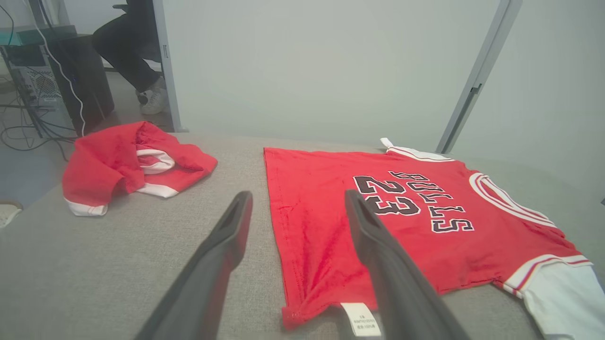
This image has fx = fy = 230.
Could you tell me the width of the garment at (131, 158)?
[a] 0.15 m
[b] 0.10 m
b
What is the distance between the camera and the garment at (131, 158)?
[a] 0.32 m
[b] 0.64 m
a
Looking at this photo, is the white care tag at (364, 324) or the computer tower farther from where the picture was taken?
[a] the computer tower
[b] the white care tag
a
